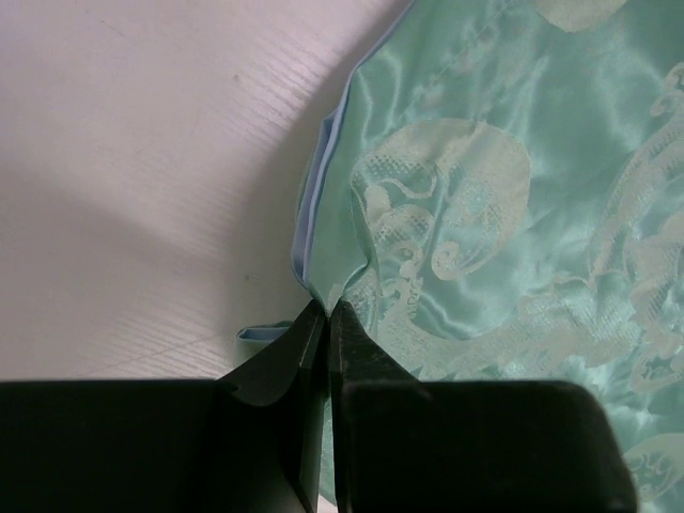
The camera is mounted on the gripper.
Q1. Of pixel [592, 83] and pixel [188, 192], which is a longer way from the camera?
A: pixel [592, 83] B: pixel [188, 192]
A1. A

Q2. I want to know how far pixel [33, 224] is from the camera.
A: 24 mm B: 141 mm C: 43 mm D: 78 mm
A2. B

Q3. What's the z-distance of pixel [119, 234] from the camera?
A: 496 mm B: 152 mm C: 274 mm
A3. B

Q4. Is pixel [467, 217] less than 100 mm from the camera?
A: Yes B: No
A4. B

Q5. How far back from the lens is pixel [624, 206]?
A: 385 mm B: 592 mm C: 250 mm
A5. C

Q6. Range to pixel [19, 359]?
A: 260 mm B: 151 mm
A6. B

Q7. Measure pixel [592, 83] to pixel [19, 359], straight line.
A: 284 mm B: 173 mm
A7. A

Q8. I'm wondering how far pixel [624, 206] is from pixel [119, 234].
A: 58 mm B: 97 mm C: 271 mm D: 162 mm
A8. C

